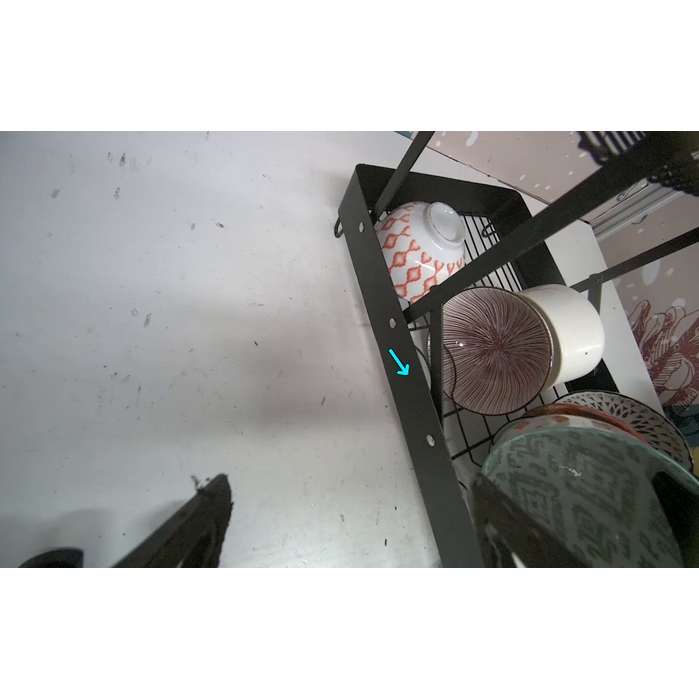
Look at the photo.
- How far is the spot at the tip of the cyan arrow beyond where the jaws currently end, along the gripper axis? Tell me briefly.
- Approx. 11.2cm.
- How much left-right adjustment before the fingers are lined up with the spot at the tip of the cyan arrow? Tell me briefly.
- About 5.1cm right.
